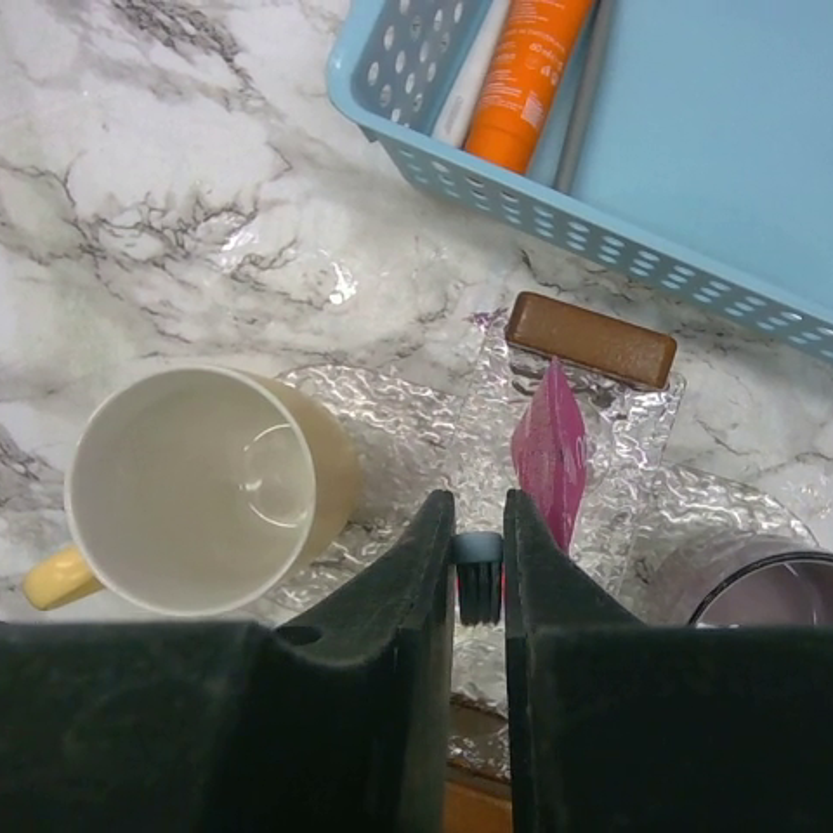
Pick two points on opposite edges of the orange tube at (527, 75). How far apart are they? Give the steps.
Physical size ≈ 3.0 cm
Endpoints: (491, 61), (556, 87)
Apparent size = √((556 - 491)² + (87 - 61)²) = 70 px
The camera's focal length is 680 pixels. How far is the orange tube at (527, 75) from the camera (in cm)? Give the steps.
Distance from the camera = focal length × physical size / apparent size = 680 × 3.0 / 70 = 29.1 cm
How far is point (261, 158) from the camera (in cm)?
32.3
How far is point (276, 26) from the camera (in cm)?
32.5
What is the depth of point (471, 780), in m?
0.24
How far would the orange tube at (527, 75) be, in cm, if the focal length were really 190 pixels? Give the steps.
Distance from the camera = focal length × physical size / apparent size = 190 × 3.0 / 70 = 8.1 cm
